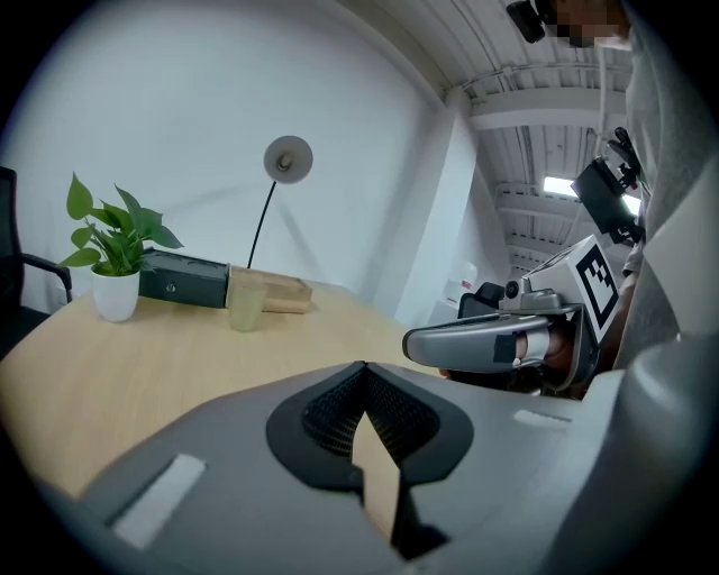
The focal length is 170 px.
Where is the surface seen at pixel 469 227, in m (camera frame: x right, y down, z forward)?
(1.406, -0.760, 1.950)

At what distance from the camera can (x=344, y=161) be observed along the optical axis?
84.0cm

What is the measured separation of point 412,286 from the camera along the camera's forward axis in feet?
3.888

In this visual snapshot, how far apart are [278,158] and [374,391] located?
0.607 meters

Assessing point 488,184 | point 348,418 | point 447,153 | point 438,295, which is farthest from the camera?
point 488,184

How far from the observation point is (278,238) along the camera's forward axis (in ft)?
2.567

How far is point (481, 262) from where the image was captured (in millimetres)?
2563

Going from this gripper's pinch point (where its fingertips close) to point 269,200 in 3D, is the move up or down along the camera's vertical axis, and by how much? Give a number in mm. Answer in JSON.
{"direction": "up", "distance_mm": 370}

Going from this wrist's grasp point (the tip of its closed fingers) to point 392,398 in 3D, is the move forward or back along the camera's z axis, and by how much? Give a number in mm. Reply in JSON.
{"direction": "back", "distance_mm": 34}

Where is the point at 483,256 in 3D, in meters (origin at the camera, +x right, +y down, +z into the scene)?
(2.132, -0.501, 2.581)

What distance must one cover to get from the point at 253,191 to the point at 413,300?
1208 millimetres

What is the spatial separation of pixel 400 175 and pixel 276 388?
4.500 ft

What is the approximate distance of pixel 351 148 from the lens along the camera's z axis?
83.4cm

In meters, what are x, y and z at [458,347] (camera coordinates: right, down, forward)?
(0.066, 0.043, 0.103)

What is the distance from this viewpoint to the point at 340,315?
59.4 centimetres

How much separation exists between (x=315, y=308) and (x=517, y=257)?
20.073 feet

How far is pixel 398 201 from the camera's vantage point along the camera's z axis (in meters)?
1.162

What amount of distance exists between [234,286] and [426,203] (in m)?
1.221

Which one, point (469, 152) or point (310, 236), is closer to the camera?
point (310, 236)

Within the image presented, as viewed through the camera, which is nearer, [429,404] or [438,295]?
[429,404]

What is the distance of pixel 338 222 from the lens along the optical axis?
949mm

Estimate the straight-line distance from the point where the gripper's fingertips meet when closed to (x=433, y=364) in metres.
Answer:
0.044

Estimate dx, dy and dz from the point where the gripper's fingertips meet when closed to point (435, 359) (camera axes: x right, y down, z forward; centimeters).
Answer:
(4.5, 0.0, 0.0)

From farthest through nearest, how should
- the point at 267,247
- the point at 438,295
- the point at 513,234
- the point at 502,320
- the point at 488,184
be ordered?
the point at 513,234, the point at 488,184, the point at 438,295, the point at 267,247, the point at 502,320

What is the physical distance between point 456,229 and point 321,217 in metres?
1.144

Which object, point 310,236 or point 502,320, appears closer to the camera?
point 502,320

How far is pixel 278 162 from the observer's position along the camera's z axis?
1.378 feet
